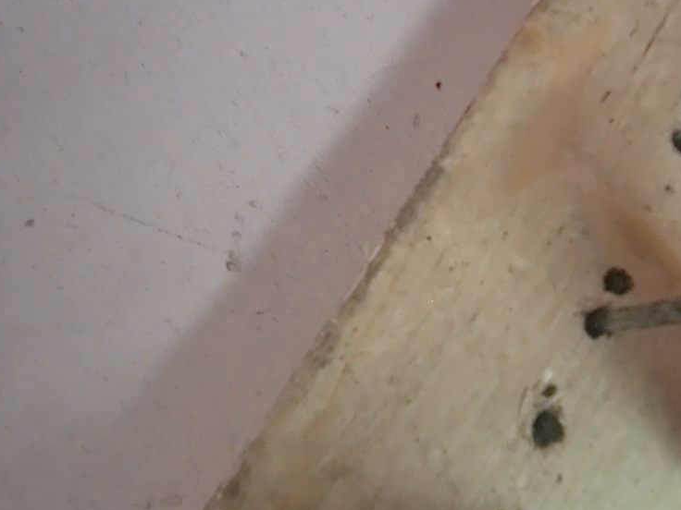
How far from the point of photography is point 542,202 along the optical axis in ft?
0.38

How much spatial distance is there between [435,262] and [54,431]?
91mm

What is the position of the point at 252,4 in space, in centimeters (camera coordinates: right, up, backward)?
(-2.1, 5.9, -16.2)

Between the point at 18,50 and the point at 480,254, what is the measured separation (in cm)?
12.1

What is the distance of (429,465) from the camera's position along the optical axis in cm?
10.4

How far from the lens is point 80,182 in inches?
6.00

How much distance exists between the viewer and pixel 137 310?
0.480 ft

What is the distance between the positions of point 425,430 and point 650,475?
0.137 feet

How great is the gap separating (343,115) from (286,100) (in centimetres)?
1.4

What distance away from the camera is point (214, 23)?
0.16m

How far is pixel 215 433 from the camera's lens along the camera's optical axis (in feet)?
0.46

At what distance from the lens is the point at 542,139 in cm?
11.7

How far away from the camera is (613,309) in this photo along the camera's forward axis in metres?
0.11

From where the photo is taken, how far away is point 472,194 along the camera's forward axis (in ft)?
0.38

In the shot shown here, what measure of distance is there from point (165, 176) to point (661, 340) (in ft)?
0.37

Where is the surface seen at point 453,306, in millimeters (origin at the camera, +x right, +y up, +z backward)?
(21, -9, -110)

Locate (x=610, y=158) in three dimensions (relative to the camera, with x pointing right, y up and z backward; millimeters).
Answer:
(53, 18, -117)
